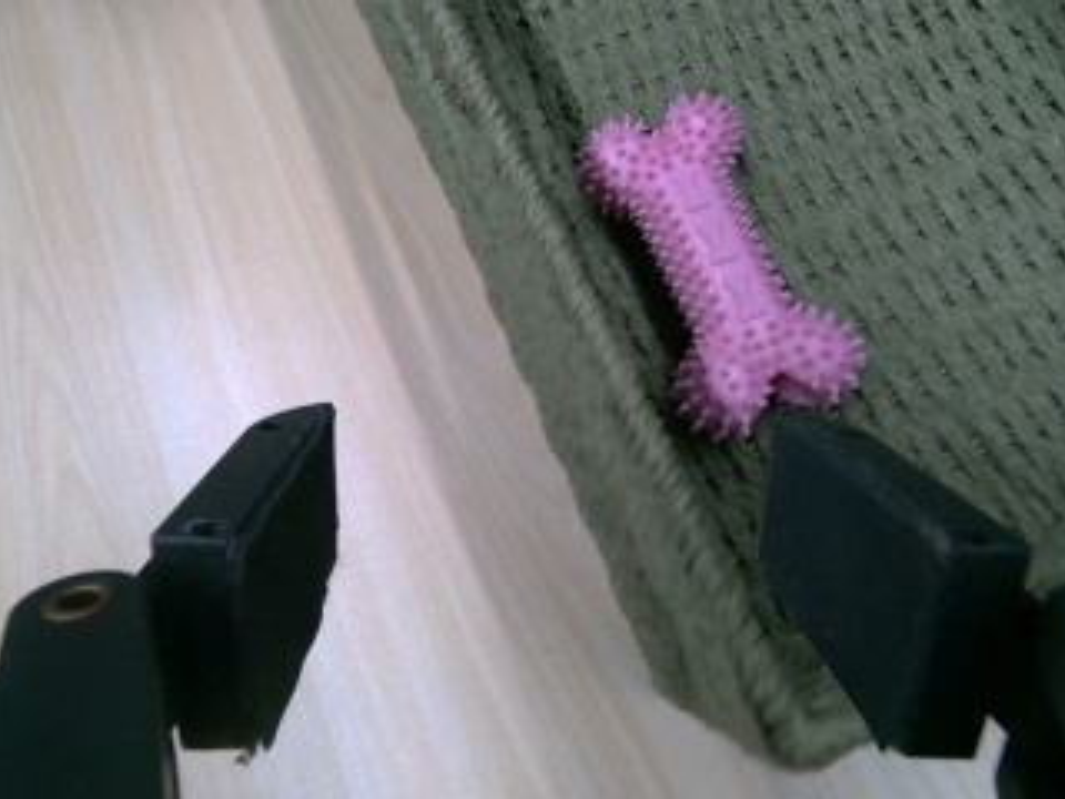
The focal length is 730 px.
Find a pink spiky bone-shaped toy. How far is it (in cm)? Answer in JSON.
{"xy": [777, 347], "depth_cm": 22.0}
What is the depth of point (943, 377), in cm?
24.2
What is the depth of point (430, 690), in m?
0.23
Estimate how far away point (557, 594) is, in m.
0.24
